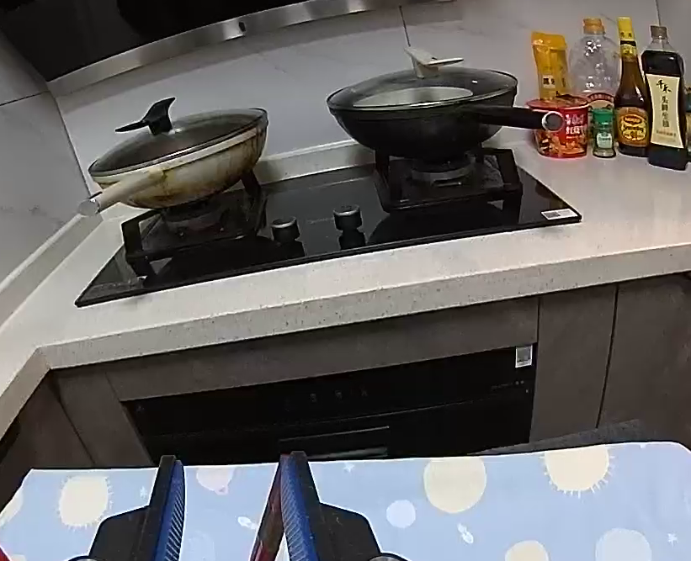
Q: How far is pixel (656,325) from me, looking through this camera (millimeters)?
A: I'd say 659 millimeters.
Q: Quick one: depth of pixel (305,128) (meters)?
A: 1.11 meters or so.
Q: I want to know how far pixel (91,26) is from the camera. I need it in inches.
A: The depth is 34 inches.
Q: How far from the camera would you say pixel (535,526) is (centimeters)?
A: About 36 centimeters from the camera.
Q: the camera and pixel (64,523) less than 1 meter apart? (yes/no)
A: yes
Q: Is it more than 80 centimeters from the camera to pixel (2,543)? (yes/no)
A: no
